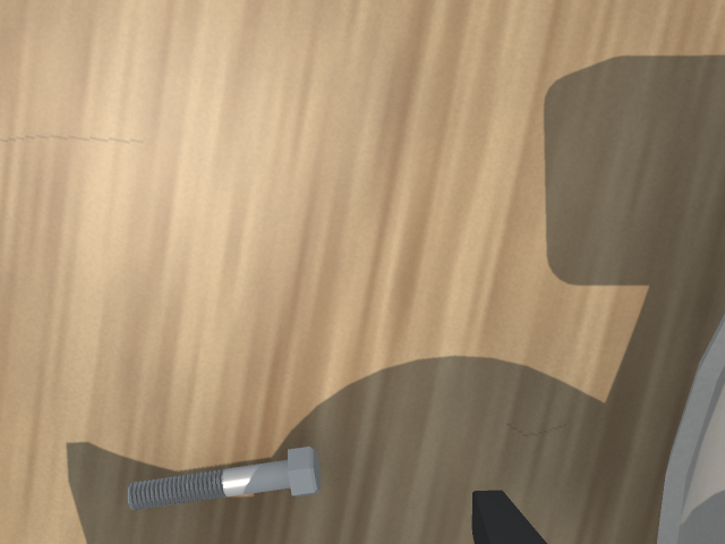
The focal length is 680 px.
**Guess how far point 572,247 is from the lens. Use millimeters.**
Approximately 142 mm.

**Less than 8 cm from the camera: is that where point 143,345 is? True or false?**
False.

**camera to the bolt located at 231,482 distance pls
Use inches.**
Approximately 5.6 in.

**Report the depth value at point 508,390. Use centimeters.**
Approximately 14.7 cm.

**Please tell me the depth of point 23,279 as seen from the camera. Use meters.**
Approximately 0.145 m.

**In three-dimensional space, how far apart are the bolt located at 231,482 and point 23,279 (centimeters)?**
Approximately 6.1 cm.

